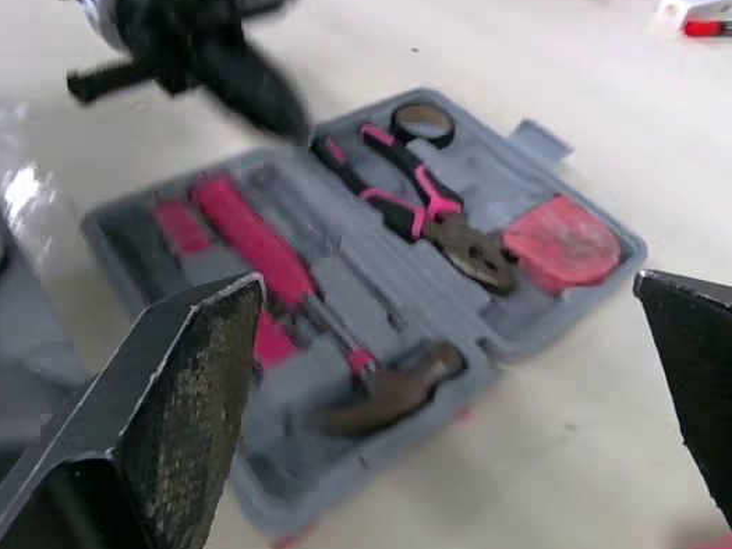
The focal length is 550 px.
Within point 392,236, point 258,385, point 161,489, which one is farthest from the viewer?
point 392,236

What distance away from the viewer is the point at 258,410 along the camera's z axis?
0.238 metres

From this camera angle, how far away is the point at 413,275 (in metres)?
0.278

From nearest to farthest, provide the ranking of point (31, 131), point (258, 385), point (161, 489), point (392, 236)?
1. point (161, 489)
2. point (258, 385)
3. point (392, 236)
4. point (31, 131)

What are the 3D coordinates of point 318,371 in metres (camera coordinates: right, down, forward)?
(-0.021, 0.043, 0.245)

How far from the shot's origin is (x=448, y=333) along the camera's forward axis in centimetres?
25.9

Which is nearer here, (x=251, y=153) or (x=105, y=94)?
(x=105, y=94)

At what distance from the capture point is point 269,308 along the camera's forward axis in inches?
10.60

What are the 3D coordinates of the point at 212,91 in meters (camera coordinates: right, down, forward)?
(-0.069, -0.083, 0.249)

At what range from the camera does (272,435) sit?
23.2cm

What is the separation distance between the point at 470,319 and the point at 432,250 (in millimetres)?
49

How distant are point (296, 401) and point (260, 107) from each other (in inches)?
5.12

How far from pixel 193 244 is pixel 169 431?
0.233 metres

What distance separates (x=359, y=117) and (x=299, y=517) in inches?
9.87

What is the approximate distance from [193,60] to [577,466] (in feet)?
0.813

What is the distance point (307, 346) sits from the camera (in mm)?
254

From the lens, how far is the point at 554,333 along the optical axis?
0.865ft

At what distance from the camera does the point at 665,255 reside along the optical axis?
1.049 ft

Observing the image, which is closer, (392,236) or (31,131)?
(392,236)

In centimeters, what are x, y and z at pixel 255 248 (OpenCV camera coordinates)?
(-5.5, -1.3, 28.0)

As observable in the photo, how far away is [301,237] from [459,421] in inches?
5.08

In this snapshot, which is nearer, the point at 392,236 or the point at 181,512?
the point at 181,512

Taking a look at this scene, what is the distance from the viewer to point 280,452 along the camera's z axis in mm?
228
